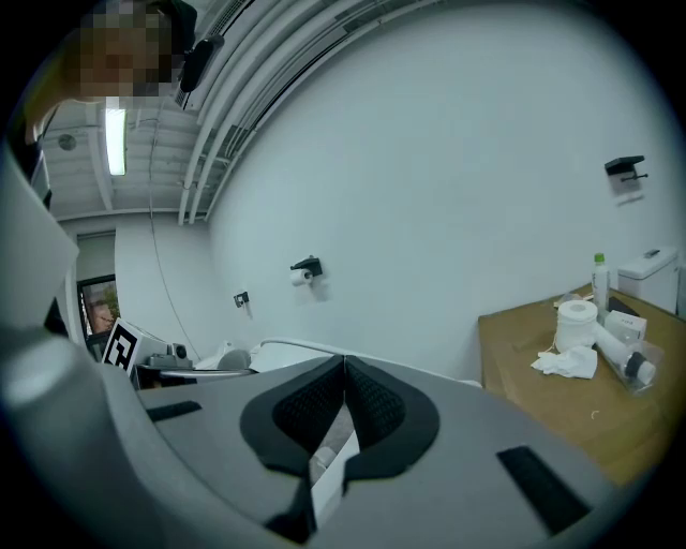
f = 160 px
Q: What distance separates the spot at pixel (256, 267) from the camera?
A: Its depth is about 134.4cm.
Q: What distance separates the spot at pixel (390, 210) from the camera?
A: Its depth is about 67.3cm.
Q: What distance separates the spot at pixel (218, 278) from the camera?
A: Its depth is about 206.0cm.
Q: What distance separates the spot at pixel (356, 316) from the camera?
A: Its depth is about 85.0cm.
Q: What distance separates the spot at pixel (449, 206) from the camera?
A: Its depth is about 54.0cm.
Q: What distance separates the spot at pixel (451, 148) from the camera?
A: Its depth is about 48.3cm.
